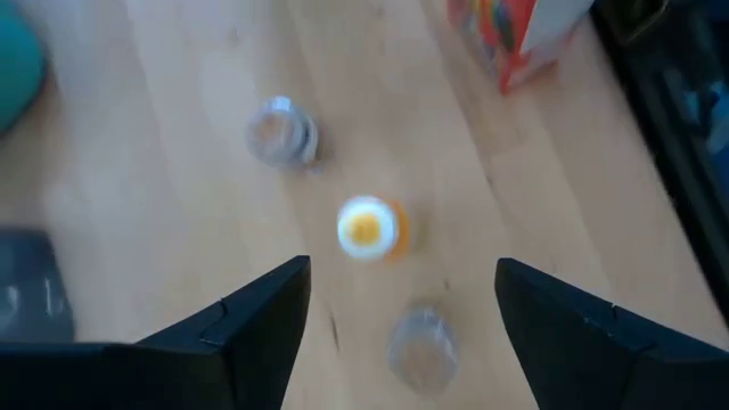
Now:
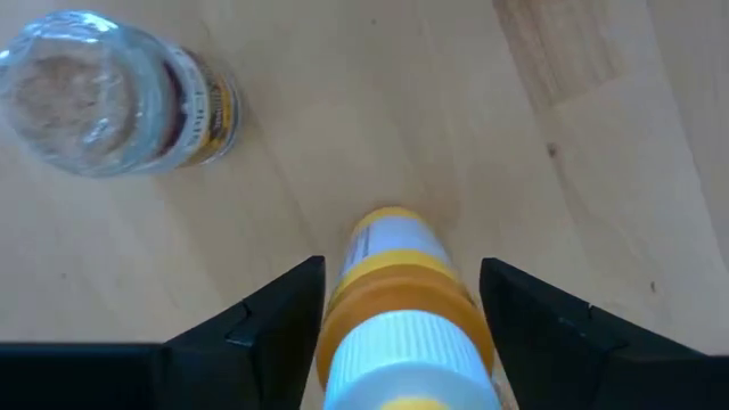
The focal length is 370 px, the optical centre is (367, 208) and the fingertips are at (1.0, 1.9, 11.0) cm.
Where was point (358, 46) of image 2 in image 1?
[390, 122]
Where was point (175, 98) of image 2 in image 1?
[305, 136]
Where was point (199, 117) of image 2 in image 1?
[312, 146]
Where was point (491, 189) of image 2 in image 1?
[454, 199]
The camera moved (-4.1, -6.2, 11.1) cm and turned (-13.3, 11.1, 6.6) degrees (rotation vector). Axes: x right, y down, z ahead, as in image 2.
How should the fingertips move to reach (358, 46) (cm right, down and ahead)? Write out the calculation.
Match in image 1: (390, 122)
Lens distortion: small
Corrected for the turn = (390, 122) rotated by (13.3, -11.1, -6.6) degrees = (300, 25)
Disparity in x = 300 - 358 = -58 px
Pixels from centre = 300 - 367 = -67 px
Depth = (focal length * move right - pixels from centre * move ahead) / disparity = (370 * (-4.1) - (-67) * 11.1) / (-58) = (-1517 - (-743.7)) / (-58) = -773.3 / (-58) = 13.3 cm
Right of the camera = (x - centre x) * depth / focal length = (358 - 367) * 13.3 / 370 = -0.3 cm
Down from the camera = (y - centre y) * depth / focal length = (46 - 208) * 13.3 / 370 = -5.8 cm
Offset = (right, down, depth) - fingertips = (-0.3, -5.8, 13.3) - (1.0, 1.9, 11.0) = (-1.3, -7.7, 2.3) cm
If I closed now, would that point be between the fingertips? no
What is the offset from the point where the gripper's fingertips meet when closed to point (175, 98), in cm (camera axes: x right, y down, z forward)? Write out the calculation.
Match in image 1: (305, 136)
Lens distortion: small
Corrected for the turn = (305, 136) rotated by (13.3, -11.1, -6.6) degrees = (205, 47)
Disparity in y = 47 - 98 = -51 px
Pixels from centre = 47 - 208 = -161 px
Depth = (focal length * move down - pixels from centre * move ahead) / disparity = (370 * (-6.2) - (-161) * 11.1) / (-51) = (-2294 - (-1787.1)) / (-51) = -506.9 / (-51) = 9.9 cm
Right of the camera = (x - centre x) * depth / focal length = (175 - 367) * 9.9 / 370 = -5.1 cm
Down from the camera = (y - centre y) * depth / focal length = (98 - 208) * 9.9 / 370 = -2.9 cm
Offset = (right, down, depth) - fingertips = (-5.1, -2.9, 9.9) - (1.0, 1.9, 11.0) = (-6.1, -4.8, -1.1) cm
If I closed now, would that point be between the fingertips? no
